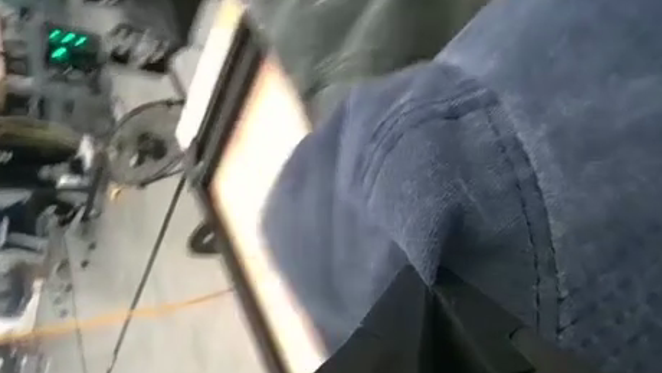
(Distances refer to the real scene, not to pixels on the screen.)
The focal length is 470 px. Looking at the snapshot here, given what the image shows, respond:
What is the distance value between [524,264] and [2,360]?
16.977 feet

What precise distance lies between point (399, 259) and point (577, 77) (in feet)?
0.221

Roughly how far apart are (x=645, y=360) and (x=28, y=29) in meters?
4.994

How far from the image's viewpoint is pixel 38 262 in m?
4.199

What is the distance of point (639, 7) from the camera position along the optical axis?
11.6cm

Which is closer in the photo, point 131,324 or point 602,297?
point 602,297

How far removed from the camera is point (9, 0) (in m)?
4.225

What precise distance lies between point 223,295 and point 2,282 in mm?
2676

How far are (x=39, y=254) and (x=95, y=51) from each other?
1808mm

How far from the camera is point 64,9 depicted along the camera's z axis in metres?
4.442

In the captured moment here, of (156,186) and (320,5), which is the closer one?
(320,5)

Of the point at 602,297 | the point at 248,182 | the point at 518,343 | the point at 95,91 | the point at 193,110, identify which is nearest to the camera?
the point at 518,343

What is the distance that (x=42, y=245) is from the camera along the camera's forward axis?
4.180 meters

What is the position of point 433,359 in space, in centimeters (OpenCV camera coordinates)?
(2.0, 3.3, 8.7)

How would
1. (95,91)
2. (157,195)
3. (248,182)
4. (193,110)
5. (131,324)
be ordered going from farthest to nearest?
(95,91), (131,324), (157,195), (193,110), (248,182)

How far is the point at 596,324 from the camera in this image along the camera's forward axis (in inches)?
4.07

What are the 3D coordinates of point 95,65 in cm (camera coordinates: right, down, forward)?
(-202.0, -104.2, 424.5)

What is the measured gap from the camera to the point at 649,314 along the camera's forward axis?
4.14 inches

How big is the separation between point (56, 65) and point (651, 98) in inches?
188.12

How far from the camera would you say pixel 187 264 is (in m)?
2.922

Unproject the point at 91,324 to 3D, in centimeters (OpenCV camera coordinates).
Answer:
(-211.3, 122.9, 428.6)

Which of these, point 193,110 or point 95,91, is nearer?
point 193,110

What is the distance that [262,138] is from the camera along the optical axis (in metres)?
0.680
